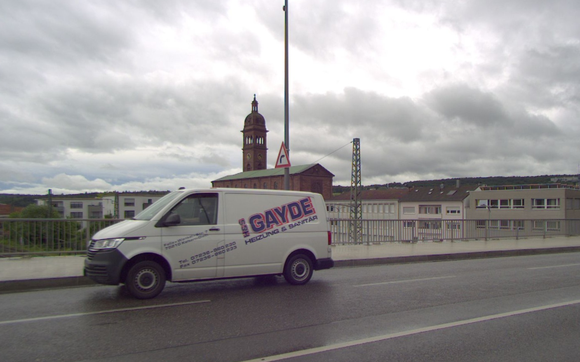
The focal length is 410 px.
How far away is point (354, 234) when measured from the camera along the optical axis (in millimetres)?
8967

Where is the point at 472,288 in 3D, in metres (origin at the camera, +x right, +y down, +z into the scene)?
(3.34, 1.89, 7.22)

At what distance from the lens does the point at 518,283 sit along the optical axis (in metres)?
7.77

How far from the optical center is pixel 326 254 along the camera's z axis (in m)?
8.65

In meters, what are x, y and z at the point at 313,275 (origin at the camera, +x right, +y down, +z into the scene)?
(0.50, 1.97, 8.66)

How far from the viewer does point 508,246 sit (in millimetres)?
15474

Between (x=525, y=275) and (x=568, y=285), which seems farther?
(x=525, y=275)

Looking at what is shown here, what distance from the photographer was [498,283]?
25.3ft

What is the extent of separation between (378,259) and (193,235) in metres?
6.76

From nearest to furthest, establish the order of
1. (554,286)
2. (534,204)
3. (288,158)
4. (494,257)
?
(554,286), (288,158), (494,257), (534,204)

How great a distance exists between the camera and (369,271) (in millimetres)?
9448

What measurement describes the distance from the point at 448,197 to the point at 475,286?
70.1 m

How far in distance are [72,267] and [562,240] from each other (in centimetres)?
1917

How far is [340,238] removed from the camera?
29.0 feet

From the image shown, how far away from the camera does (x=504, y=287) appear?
727 cm

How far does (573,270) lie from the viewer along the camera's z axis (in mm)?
9545

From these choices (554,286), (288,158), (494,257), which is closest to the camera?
(554,286)

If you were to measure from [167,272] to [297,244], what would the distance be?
101 inches

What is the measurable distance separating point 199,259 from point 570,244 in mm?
17557

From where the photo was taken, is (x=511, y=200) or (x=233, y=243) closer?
(x=233, y=243)

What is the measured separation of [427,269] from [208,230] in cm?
555

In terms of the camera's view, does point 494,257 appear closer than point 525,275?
No

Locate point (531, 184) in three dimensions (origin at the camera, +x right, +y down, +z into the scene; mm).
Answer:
(37512, 535, 61900)
